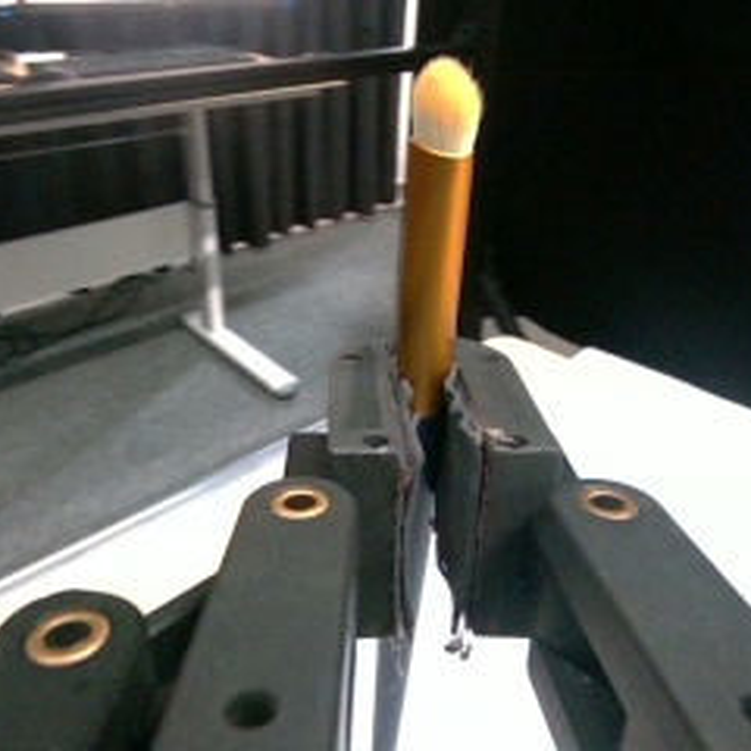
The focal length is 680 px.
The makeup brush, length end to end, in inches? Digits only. 1.8
